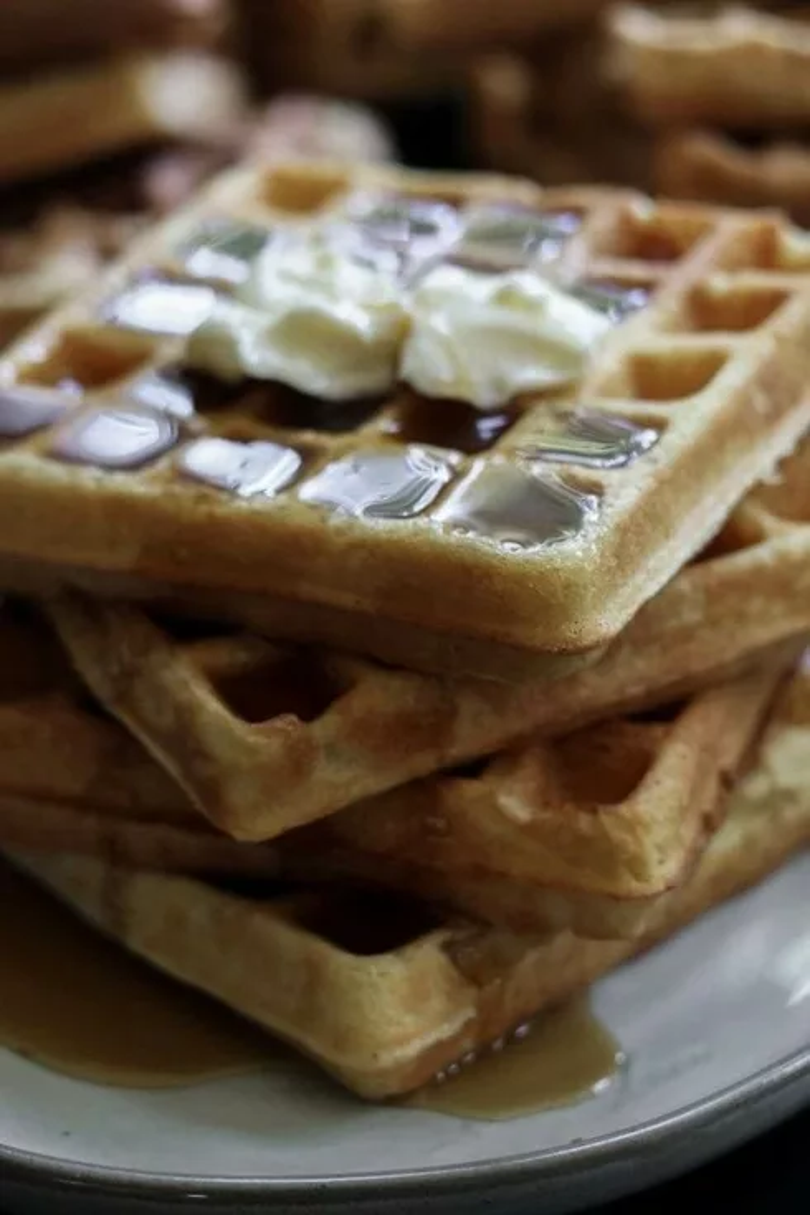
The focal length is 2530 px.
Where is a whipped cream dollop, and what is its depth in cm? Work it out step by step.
Pixel: (395, 326)
Edges: (207, 319), (597, 339)
Span in pixels = sqrt((597 - 207)^2 + (339 - 319)^2) = 391 px
True span ≈ 6.3 cm
Distance from the camera = focal length * true span / span in pixels = 2530 * 6.3 / 391 = 40.8 cm
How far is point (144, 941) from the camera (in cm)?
38.9
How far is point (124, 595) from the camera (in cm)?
39.2
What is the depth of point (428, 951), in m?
0.371
